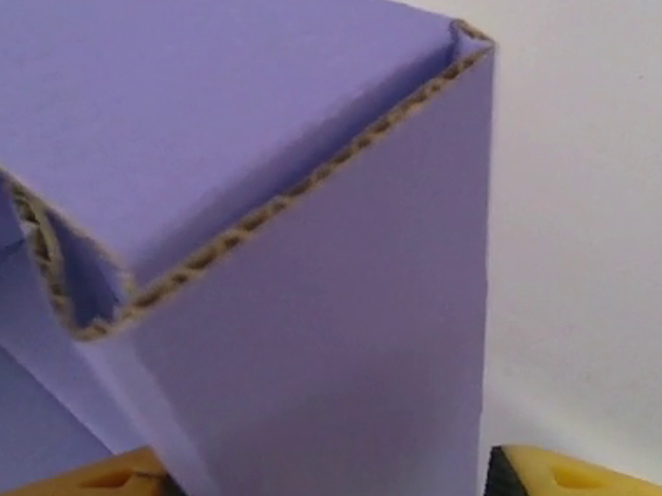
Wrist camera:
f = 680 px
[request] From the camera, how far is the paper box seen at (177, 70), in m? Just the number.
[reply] 0.069
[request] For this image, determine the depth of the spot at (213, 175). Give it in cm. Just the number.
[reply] 5.6
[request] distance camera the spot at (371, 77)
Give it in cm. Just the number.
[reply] 6.3
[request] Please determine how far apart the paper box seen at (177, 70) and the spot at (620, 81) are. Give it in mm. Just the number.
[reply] 217
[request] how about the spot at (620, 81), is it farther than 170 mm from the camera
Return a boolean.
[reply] True
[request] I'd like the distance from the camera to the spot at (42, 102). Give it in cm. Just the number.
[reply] 6.7
